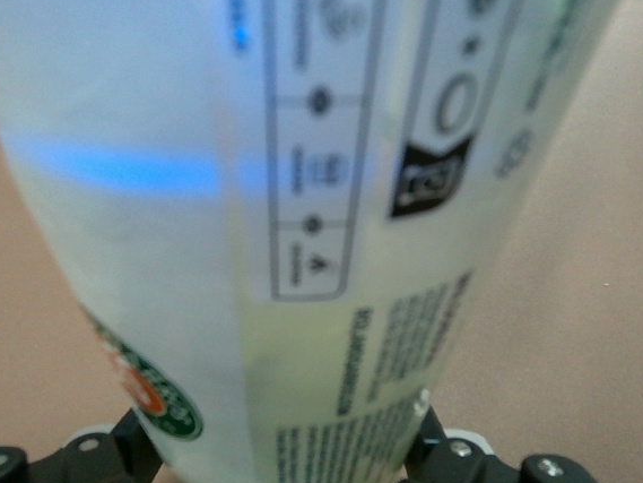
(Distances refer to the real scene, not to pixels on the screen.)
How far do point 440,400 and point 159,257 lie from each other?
0.17 metres

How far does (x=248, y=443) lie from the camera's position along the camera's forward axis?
0.08 metres

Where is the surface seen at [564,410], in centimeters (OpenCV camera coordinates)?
(10.4, 7.2, 18.6)

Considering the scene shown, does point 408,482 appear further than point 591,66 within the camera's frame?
No

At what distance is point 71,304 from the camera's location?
21.9 cm

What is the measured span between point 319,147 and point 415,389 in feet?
0.18

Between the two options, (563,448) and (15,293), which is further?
(15,293)

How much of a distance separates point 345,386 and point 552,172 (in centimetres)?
30.9

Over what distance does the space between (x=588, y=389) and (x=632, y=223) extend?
0.14m

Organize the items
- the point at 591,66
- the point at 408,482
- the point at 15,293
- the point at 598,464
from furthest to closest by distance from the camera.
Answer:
the point at 591,66
the point at 15,293
the point at 598,464
the point at 408,482

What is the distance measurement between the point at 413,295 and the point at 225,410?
0.04m

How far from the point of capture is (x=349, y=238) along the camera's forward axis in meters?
0.05

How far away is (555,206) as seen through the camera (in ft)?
0.95

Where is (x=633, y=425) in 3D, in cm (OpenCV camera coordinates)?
(13.0, 7.7, 18.2)

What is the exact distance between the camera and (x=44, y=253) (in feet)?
0.80

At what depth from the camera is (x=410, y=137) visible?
48 millimetres

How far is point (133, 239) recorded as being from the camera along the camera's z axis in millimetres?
53

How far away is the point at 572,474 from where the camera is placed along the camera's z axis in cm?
9.9

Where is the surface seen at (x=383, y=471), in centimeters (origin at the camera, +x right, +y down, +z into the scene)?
(1.5, 5.4, 10.3)

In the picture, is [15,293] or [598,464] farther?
[15,293]

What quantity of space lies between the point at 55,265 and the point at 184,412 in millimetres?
205

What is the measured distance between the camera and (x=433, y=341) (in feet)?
0.24

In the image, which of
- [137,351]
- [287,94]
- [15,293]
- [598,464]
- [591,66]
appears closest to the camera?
[287,94]
